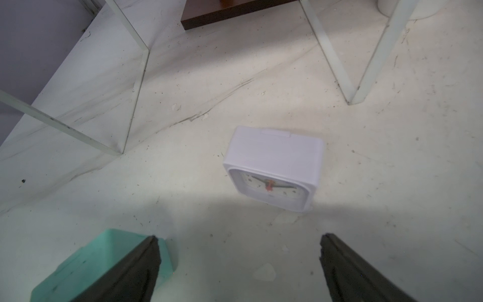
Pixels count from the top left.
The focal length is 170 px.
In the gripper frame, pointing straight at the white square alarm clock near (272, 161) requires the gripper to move up.
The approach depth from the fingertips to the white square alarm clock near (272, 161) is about 2.7 cm.
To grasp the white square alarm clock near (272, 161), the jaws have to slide right.
